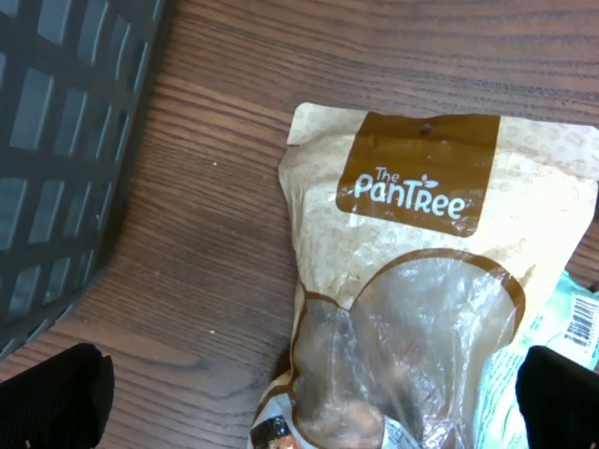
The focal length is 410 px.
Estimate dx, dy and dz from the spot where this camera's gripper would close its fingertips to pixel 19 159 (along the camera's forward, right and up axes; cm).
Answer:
(3.7, -9.1, 5.6)

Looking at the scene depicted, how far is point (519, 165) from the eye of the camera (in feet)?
0.61

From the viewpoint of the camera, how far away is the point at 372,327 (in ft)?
0.64

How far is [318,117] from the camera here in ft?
0.80

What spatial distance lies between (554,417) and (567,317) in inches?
6.47

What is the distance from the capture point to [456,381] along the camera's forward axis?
0.18m

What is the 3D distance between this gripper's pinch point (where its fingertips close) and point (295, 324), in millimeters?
129

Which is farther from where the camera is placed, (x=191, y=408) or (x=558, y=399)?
(x=191, y=408)

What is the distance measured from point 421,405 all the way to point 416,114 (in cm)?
16.0

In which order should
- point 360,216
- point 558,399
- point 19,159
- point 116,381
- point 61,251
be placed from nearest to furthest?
point 558,399
point 19,159
point 61,251
point 360,216
point 116,381

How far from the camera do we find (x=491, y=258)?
189 mm

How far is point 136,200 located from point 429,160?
178 millimetres

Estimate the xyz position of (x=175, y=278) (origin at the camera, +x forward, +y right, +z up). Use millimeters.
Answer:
(258, -79, -35)

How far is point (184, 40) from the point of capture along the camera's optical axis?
0.25 meters

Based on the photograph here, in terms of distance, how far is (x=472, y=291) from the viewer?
0.618ft

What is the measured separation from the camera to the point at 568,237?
0.18 metres

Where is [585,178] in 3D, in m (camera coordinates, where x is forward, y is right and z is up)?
(0.179, 0.128, 0.020)

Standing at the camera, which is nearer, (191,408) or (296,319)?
(296,319)

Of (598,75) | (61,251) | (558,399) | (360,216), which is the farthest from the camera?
(598,75)

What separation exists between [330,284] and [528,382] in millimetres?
119

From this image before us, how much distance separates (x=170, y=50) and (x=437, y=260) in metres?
0.20

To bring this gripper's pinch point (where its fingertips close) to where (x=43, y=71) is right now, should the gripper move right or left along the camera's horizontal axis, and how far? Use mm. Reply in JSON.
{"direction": "left", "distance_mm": 83}

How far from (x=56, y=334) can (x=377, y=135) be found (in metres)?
0.24

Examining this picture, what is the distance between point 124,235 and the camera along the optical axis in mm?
259

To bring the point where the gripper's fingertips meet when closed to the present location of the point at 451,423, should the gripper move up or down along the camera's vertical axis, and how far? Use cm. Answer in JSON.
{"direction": "down", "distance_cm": 5.7}

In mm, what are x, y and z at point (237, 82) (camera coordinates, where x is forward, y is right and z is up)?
(248, -38, 87)

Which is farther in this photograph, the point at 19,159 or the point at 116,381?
the point at 116,381
